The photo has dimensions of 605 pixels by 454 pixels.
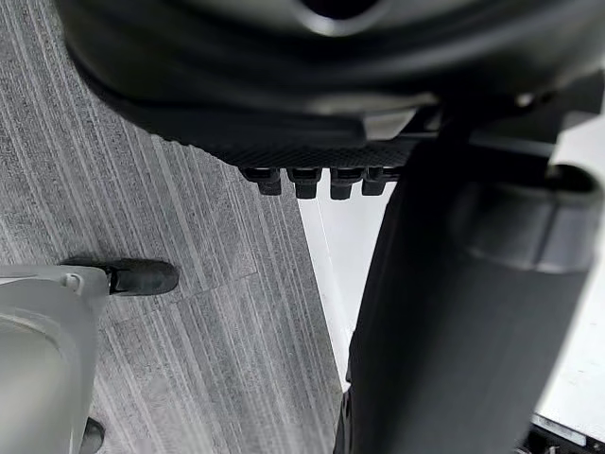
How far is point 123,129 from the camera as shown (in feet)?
1.699

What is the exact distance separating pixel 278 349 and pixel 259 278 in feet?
0.667

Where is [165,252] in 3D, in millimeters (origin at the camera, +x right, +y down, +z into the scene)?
(-301, 21, 575)

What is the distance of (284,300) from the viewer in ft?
2.409

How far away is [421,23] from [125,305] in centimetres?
65.7

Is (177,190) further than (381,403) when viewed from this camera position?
Yes

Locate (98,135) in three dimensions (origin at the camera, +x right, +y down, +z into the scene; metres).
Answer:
(-0.380, -0.187, 0.500)

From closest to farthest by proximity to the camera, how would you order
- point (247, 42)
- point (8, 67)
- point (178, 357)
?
1. point (247, 42)
2. point (8, 67)
3. point (178, 357)

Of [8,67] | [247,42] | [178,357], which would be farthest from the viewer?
[178,357]

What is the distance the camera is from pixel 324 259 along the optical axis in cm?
70.9

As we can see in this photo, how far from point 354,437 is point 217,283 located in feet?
2.035

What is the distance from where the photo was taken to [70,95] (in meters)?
0.475

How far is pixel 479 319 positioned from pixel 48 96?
67.3 centimetres

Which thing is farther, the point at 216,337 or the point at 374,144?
the point at 216,337

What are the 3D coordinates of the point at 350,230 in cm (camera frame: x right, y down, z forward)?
(7.5, -2.4, 59.0)

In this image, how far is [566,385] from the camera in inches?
13.49

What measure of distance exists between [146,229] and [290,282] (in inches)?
13.74

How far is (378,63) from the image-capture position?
4.3 centimetres

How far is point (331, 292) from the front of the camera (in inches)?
29.06

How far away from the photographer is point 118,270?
511 millimetres

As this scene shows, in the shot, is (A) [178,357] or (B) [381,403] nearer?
(B) [381,403]

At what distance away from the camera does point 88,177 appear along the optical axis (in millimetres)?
498

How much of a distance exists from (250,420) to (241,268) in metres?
0.395
